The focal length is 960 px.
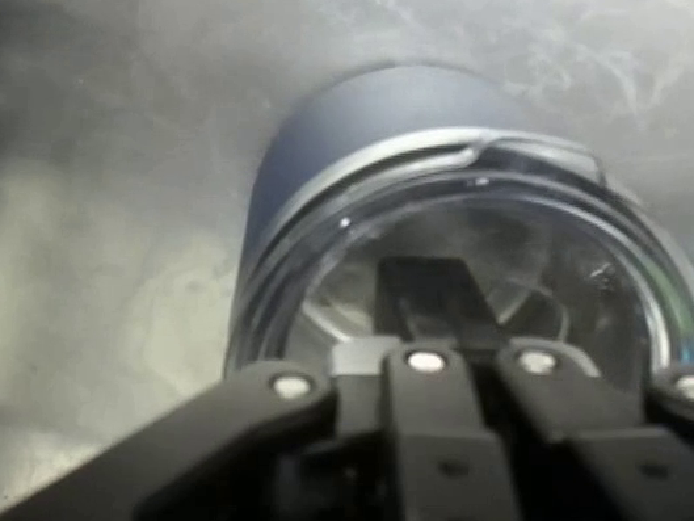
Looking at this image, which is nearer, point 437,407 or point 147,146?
point 437,407

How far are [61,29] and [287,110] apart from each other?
0.219 ft

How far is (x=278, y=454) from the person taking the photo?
114 mm

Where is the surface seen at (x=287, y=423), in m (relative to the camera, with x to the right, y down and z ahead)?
(-0.007, 0.019, 0.114)

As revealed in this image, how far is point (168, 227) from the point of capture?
27.7cm

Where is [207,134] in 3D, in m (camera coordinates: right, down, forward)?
(-0.039, -0.036, 0.268)

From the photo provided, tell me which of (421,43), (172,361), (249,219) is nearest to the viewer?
(249,219)

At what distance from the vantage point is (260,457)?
11.0 cm

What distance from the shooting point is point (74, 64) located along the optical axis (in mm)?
260

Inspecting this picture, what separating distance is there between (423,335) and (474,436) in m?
0.036

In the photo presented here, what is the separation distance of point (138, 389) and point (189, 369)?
0.057 feet

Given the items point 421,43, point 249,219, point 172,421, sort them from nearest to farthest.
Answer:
point 172,421, point 249,219, point 421,43

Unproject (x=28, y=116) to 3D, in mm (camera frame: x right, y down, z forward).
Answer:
(-90, -41, 264)

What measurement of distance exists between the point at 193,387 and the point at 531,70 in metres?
0.137

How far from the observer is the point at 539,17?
25.9 centimetres

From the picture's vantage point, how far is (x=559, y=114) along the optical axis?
0.268 metres

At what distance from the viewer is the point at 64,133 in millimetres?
267

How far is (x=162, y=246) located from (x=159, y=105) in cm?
4.2

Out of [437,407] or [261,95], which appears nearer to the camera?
[437,407]

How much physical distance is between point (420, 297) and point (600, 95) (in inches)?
5.37

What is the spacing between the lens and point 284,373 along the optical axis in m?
0.122

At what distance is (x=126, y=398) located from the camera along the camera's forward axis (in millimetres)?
295

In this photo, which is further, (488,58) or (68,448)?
(68,448)
